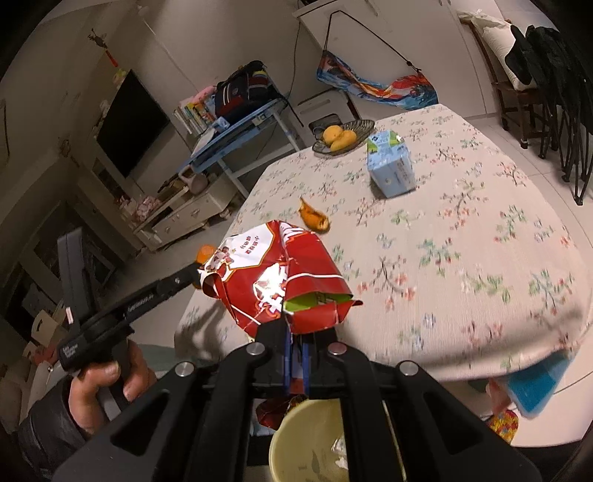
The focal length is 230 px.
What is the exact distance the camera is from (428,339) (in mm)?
128

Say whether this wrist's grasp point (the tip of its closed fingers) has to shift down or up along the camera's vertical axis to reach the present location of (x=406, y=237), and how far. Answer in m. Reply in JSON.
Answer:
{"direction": "up", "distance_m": 0.048}

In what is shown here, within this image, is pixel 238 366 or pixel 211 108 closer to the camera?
pixel 238 366

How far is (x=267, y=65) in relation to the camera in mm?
1131

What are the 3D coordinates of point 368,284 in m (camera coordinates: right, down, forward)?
(0.063, 0.031, 0.192)

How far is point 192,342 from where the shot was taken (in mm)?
263

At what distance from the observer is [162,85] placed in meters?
1.275

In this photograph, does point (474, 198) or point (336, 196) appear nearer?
point (474, 198)

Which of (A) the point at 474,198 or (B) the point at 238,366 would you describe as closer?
(B) the point at 238,366

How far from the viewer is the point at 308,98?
1247 mm

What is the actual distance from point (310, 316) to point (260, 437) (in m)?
0.420

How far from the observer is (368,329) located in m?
0.161

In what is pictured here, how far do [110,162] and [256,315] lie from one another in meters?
3.258

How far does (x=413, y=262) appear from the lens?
179 millimetres

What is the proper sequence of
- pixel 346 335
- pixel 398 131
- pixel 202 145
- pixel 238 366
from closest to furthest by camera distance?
pixel 238 366 < pixel 346 335 < pixel 398 131 < pixel 202 145

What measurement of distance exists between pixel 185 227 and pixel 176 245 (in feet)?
1.148

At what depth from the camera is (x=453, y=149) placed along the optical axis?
24.6 centimetres

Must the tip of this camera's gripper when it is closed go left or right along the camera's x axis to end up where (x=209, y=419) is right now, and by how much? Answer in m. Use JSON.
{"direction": "left", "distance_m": 0.024}

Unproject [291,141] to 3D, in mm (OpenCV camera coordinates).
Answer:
(-35, -673, 1324)

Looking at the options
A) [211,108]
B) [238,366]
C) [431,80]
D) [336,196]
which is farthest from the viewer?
[211,108]

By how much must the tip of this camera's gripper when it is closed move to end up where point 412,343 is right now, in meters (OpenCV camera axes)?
(0.079, 0.029, 0.005)

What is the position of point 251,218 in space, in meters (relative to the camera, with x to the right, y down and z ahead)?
(-0.085, -0.057, 0.423)

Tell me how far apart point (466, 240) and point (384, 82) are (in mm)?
1170

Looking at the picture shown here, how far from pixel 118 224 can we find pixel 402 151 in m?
4.200

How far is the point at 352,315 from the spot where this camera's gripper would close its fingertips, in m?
0.068

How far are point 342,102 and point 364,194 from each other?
1.070 metres

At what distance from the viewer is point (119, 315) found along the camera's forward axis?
0.413ft
